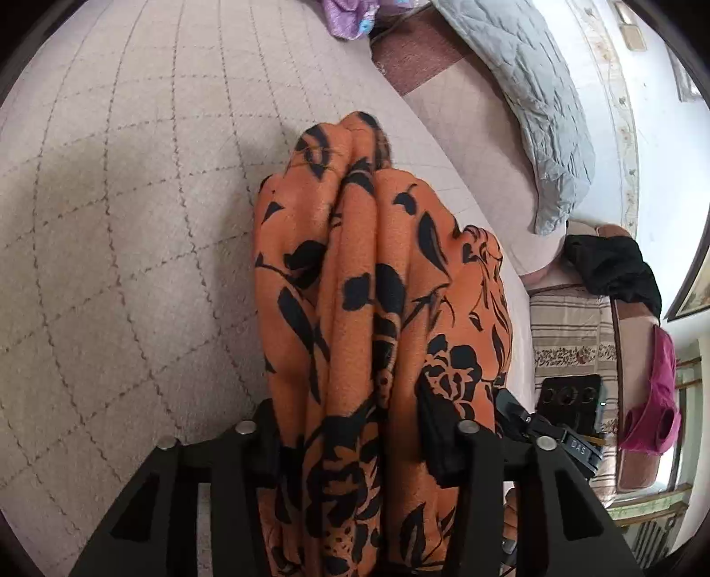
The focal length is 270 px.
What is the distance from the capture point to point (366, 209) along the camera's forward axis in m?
0.087

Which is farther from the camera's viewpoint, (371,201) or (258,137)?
(258,137)

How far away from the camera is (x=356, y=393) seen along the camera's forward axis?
0.243 ft

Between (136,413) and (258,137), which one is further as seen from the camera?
(258,137)

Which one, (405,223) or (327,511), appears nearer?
(327,511)

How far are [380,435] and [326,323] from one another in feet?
0.145

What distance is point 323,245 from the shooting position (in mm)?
90

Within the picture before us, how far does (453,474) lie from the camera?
64mm

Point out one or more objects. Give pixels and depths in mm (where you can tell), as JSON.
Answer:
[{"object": "magenta garment", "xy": [657, 400]}, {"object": "grey quilted blanket", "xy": [546, 111], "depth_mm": 261}]

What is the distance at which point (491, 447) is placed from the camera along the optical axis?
0.064m

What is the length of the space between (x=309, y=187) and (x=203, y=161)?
54mm

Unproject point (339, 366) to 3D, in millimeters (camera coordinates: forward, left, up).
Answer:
(75, 4, -17)

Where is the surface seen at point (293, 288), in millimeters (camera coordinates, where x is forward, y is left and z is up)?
(87, 20, 5)

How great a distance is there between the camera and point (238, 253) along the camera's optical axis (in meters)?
0.105

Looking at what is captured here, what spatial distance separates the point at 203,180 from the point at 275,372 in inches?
3.32

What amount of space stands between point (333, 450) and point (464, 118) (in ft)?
1.609

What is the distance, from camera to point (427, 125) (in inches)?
14.78

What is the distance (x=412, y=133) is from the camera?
0.942 ft
